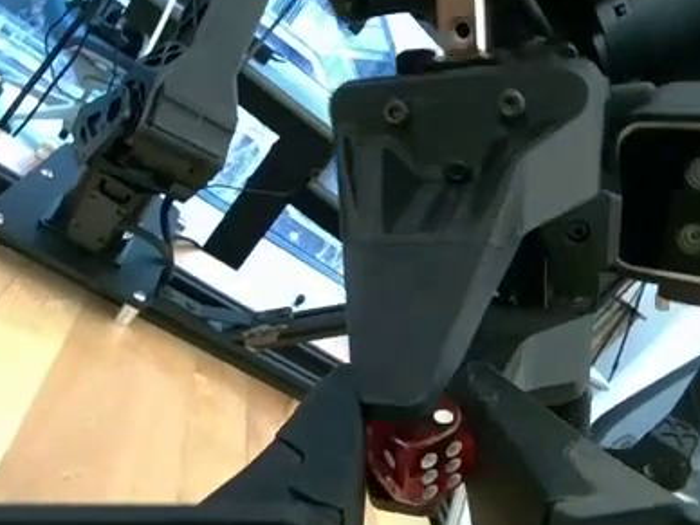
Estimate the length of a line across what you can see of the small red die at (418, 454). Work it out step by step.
Physical span ≈ 1.3 cm
Opposite edges: (408, 421), (434, 506)
Span in pixels = √((434 - 408)² + (506 - 421)²) = 89 px
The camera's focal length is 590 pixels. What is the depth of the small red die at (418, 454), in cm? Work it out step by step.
Depth = focal length × physical span / span in pixels = 590 × 1.3 / 89 = 8.6 cm
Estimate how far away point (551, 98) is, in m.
0.116
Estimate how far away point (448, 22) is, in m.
0.129
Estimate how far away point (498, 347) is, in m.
0.154
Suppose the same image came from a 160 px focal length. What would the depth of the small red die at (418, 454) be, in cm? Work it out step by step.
Depth = focal length × physical span / span in pixels = 160 × 1.3 / 89 = 2.3 cm
